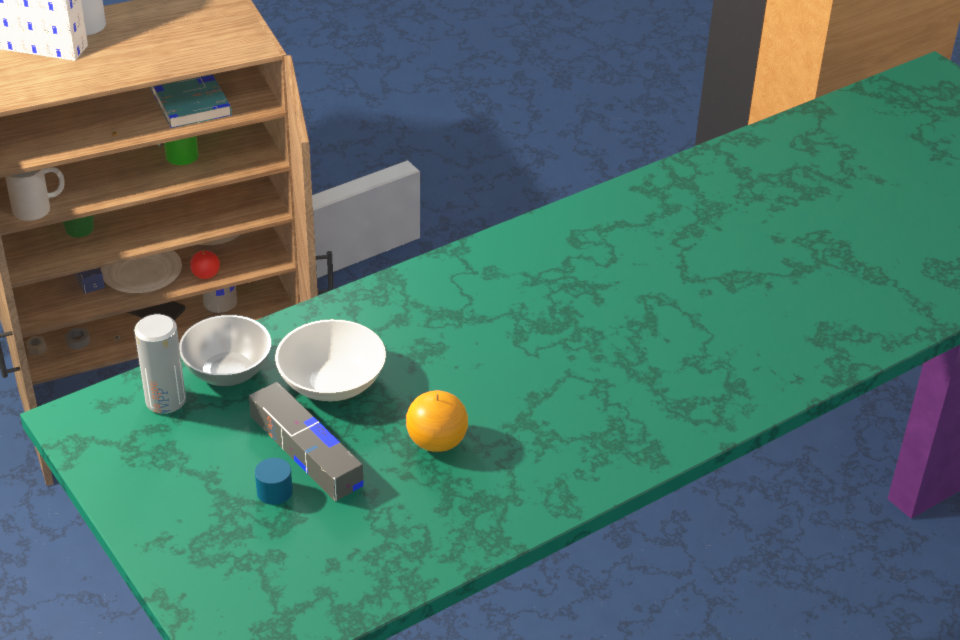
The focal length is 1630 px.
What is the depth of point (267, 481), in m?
2.020
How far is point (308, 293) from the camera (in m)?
3.284
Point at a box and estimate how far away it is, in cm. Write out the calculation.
Pixel: (306, 441)
Endpoints: (290, 456), (321, 425)
Apparent span = sqrt((321 - 290)^2 + (456 - 425)^2) = 44 px
Physical span ≈ 5.6 cm
Distance = focal length * physical span / apparent span = 1630 * 5.6 / 44 = 207.5 cm
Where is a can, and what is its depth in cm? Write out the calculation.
Pixel: (160, 363)
Endpoints: (140, 367), (180, 361)
Apparent span = sqrt((180 - 140)^2 + (367 - 361)^2) = 40 px
Physical span ≈ 5.1 cm
Distance = focal length * physical span / apparent span = 1630 * 5.1 / 40 = 207.8 cm
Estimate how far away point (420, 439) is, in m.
2.085
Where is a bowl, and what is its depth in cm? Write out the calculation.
Pixel: (330, 359)
Endpoints: (276, 360), (384, 360)
Apparent span = 384 - 276 = 108 px
Physical span ≈ 14.5 cm
Distance = focal length * physical span / apparent span = 1630 * 14.5 / 108 = 218.8 cm
